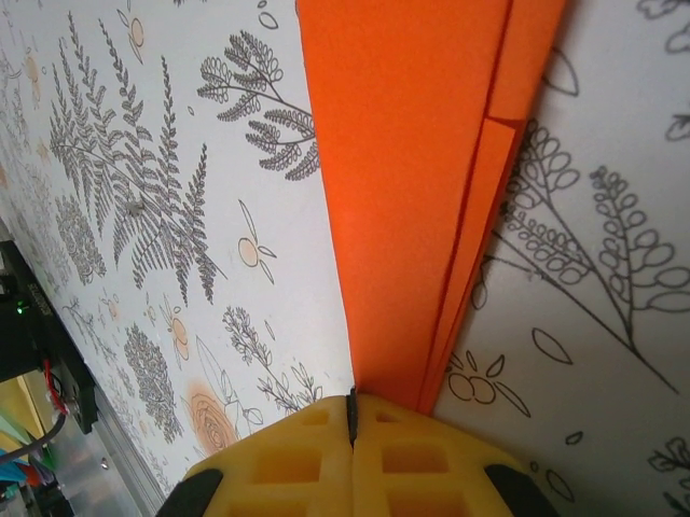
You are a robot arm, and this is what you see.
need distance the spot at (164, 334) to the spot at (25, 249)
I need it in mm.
272 mm
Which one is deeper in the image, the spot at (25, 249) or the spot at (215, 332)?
the spot at (25, 249)
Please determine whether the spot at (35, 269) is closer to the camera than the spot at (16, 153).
no
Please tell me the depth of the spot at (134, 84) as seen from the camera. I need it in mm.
131 mm
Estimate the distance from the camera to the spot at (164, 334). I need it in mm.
171 mm
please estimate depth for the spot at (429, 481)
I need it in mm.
59 mm
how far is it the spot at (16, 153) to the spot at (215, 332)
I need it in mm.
244 mm
